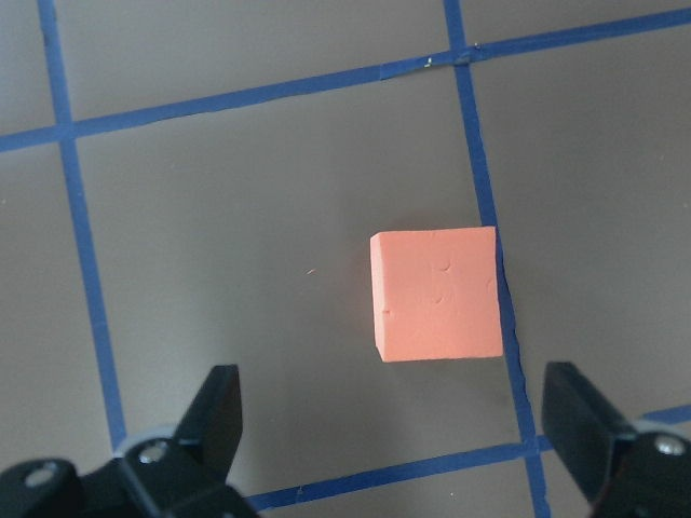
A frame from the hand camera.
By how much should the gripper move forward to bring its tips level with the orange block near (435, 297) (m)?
roughly 0.086 m
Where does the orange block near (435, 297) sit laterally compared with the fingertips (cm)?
right: 2.6 cm
